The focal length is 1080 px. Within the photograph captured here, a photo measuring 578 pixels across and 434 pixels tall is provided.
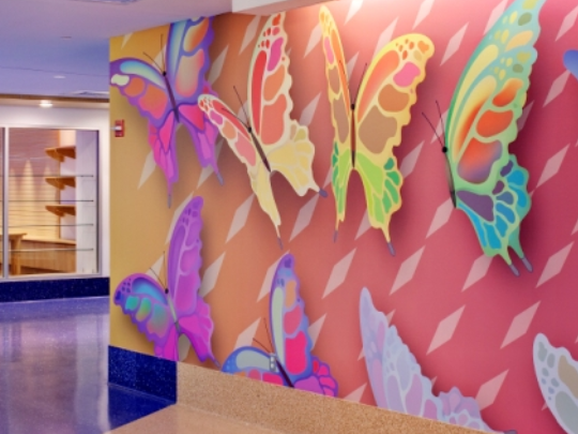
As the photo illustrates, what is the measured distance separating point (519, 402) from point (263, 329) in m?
1.74

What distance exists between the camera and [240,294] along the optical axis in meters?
6.22

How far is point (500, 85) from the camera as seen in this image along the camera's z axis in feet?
15.6

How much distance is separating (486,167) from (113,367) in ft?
11.1

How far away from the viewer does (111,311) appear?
7.23 metres

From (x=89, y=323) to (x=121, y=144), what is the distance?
4193mm

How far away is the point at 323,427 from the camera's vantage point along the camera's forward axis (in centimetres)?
574

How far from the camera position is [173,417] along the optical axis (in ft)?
20.9

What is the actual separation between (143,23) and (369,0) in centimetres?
166

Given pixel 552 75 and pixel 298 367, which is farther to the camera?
pixel 298 367

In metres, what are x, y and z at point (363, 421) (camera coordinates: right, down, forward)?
(0.38, 1.04, 5.52)

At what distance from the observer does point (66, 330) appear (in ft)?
33.8

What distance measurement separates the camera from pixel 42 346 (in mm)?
9225

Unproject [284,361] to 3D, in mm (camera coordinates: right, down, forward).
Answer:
(-28, 795, 5969)

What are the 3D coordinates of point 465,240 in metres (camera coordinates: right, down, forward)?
(0.80, 0.11, 4.98)

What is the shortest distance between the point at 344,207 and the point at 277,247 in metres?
0.57

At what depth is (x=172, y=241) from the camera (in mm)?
6683

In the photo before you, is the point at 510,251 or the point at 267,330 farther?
the point at 267,330

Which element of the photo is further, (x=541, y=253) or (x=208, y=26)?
(x=208, y=26)

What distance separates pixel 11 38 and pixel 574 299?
13.7 ft

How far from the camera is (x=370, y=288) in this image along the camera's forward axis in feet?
17.9
